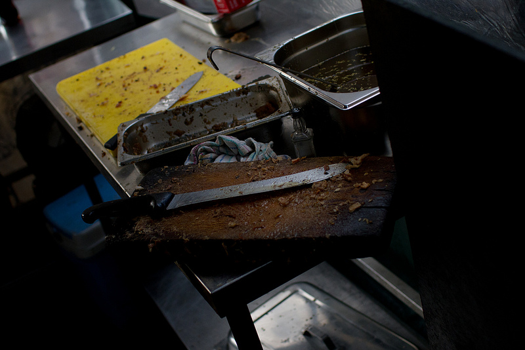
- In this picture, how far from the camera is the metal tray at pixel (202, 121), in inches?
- 48.0 inches
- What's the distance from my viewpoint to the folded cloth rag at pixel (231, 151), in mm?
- 1107 millimeters
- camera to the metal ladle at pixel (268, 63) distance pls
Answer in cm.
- 113.7 centimeters
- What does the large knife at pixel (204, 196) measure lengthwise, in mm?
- 412 millimeters
